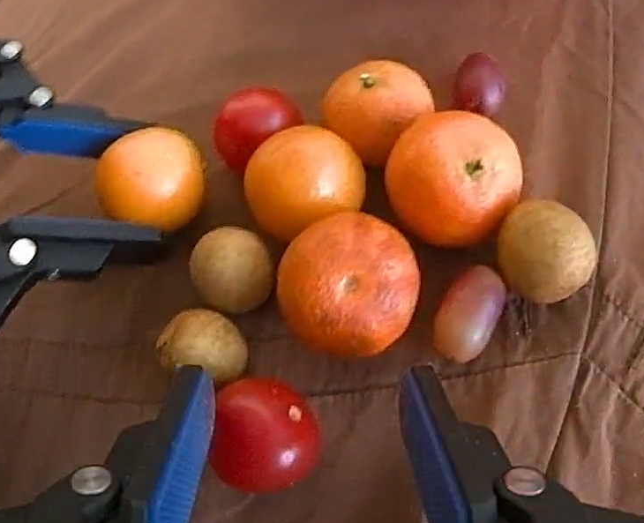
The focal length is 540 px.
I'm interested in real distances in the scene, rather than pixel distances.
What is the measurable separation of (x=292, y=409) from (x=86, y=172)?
0.15 m

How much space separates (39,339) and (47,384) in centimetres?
1.9

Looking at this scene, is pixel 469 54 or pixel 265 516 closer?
pixel 265 516

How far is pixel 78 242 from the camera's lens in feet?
0.50

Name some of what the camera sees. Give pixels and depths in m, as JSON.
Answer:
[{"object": "small red tomato", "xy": [264, 435], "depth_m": 0.125}]

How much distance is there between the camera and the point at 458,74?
172 millimetres

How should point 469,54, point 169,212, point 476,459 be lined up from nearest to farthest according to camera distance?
1. point 476,459
2. point 169,212
3. point 469,54

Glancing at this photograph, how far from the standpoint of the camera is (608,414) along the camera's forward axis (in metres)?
0.13

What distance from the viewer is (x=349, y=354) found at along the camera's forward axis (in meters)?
0.14

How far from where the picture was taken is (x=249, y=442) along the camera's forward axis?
0.408 ft

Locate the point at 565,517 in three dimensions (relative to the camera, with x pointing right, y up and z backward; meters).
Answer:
(0.036, -0.038, -0.068)

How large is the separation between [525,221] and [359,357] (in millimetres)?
56

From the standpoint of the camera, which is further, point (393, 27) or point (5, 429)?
point (393, 27)

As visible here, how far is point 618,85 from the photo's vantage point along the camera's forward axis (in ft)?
0.55

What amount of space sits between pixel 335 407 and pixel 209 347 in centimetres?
3.9

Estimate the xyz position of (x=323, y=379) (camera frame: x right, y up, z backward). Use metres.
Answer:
(0.000, -0.034, -0.152)

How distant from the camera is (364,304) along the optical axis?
13.2 cm

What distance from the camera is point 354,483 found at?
0.447 ft
